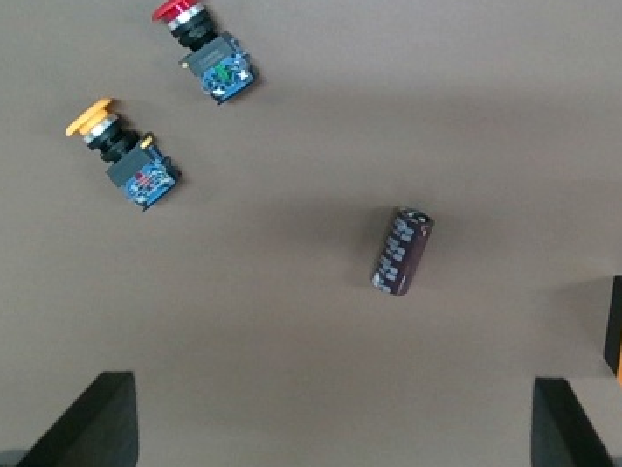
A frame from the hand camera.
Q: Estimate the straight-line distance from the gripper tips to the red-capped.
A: 14 in
